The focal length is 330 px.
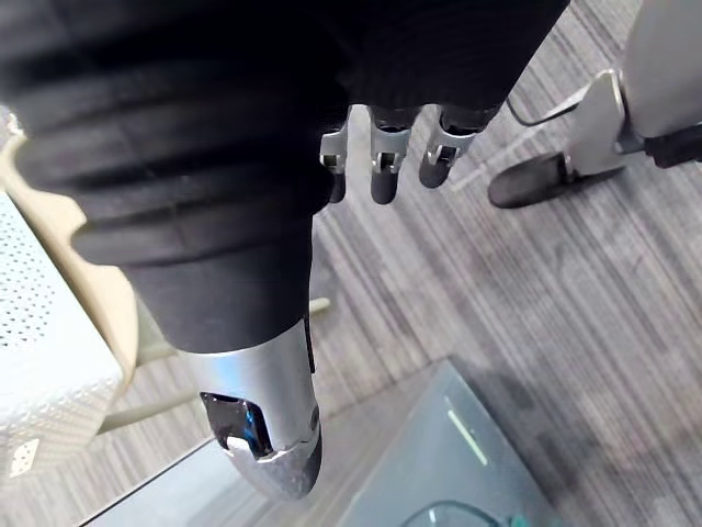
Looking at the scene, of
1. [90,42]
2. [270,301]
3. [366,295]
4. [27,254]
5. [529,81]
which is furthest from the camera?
[366,295]

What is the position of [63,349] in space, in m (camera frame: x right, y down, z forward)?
(-0.313, 0.085, 0.374)

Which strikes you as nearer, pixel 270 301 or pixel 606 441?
pixel 270 301

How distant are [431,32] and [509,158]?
0.588 meters

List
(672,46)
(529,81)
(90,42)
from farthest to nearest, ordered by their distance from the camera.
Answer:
(529,81)
(672,46)
(90,42)

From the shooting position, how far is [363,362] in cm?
73.8

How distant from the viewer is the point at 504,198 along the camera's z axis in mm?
557

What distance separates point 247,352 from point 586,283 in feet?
2.060

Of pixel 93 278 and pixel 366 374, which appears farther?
pixel 366 374

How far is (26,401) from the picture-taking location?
329mm

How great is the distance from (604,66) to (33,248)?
2.787 ft

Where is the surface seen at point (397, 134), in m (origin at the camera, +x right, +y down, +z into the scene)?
(0.023, -0.058, 0.139)

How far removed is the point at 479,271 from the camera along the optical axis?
1.990ft

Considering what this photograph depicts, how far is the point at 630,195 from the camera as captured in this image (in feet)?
1.633

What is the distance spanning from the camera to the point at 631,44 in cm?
20.4

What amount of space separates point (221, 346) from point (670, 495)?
789mm

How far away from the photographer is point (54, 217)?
45.6 centimetres

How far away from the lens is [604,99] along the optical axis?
0.876 feet

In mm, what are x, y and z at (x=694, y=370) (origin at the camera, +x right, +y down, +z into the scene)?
(527, 143, 484)

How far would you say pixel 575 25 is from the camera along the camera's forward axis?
1.663 feet

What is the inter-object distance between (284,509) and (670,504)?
62.8cm

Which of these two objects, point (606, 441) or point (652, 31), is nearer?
point (652, 31)

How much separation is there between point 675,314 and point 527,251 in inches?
8.70
